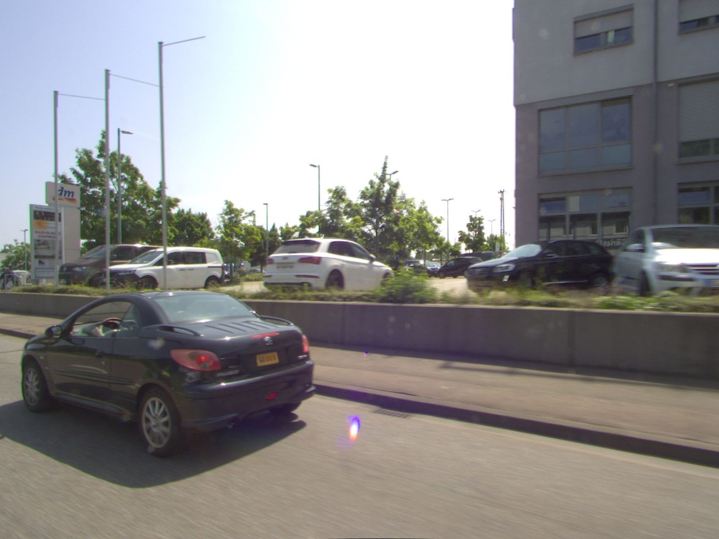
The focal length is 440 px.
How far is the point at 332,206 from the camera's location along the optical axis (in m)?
25.6

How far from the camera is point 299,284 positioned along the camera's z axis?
34.1ft

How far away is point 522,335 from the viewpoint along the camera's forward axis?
271 inches

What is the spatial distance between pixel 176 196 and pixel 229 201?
23.7ft

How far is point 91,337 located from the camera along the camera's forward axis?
4.62 m

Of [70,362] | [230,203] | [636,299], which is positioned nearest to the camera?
[70,362]

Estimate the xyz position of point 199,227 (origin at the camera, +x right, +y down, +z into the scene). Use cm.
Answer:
(-1909, -483, 5372)

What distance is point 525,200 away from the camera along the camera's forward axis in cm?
1693

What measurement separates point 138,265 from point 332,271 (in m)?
8.58

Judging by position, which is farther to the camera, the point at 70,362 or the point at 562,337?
the point at 562,337

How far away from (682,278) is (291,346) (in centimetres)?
604

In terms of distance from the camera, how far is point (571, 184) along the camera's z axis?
1616cm

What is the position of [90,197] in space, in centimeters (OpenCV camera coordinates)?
(-1571, -403, 2662)

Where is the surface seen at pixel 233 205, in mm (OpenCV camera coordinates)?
(-10230, -5012, 36436)

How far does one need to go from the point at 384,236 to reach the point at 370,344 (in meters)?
18.7

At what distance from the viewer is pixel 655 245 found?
7547 millimetres

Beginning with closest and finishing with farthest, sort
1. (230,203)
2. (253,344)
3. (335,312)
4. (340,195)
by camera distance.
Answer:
(253,344) < (335,312) < (340,195) < (230,203)

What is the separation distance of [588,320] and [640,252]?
2.79 m

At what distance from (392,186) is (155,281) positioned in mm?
15369

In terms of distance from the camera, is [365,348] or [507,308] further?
[365,348]

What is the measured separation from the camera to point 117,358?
4112 millimetres

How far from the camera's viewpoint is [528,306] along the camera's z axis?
286 inches

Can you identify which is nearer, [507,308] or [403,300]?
[507,308]
